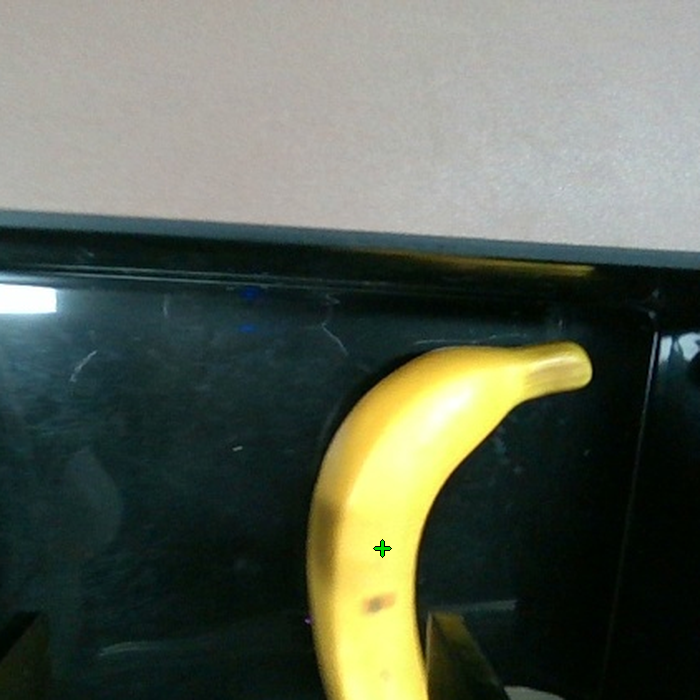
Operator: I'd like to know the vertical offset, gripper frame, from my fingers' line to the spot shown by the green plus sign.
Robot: Up 1.1 centimeters.
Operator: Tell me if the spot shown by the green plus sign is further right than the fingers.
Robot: Yes.
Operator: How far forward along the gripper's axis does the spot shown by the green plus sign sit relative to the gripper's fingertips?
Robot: 4.7 centimeters.
